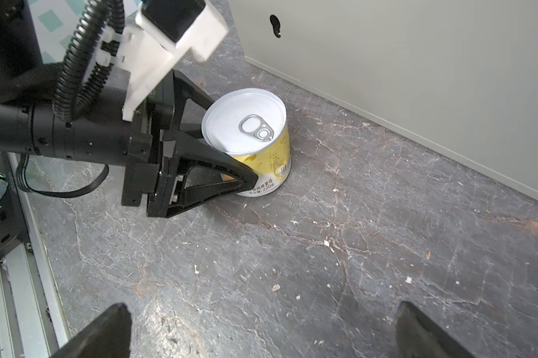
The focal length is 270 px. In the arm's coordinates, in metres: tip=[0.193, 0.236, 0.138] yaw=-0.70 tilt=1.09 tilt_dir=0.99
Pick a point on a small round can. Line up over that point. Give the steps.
Small round can: at (245, 119)
Going straight down, the gripper lands at: (298, 346)
Gap right in the image ≈ -0.025 m
Gap up in the image ≈ 0.159 m
Image right, in the arm's axes = (cos(yaw), sin(yaw)) = (cos(-0.70), sin(-0.70)) = (0.765, -0.644)
Image up, in the arm's axes = (-sin(yaw), cos(yaw)) = (0.644, 0.765)
Move = gap right * image right + gap up * image up = -0.025 * (0.765, -0.644) + 0.159 * (0.644, 0.765) = (0.083, 0.138) m
Target = tip + move = (0.193, 0.236) + (0.083, 0.138) = (0.276, 0.374) m
Distance to move = sqrt(0.083^2 + 0.138^2) = 0.161 m
Lined up to begin with (within 0.02 m)? 0.161 >= 0.02, so no
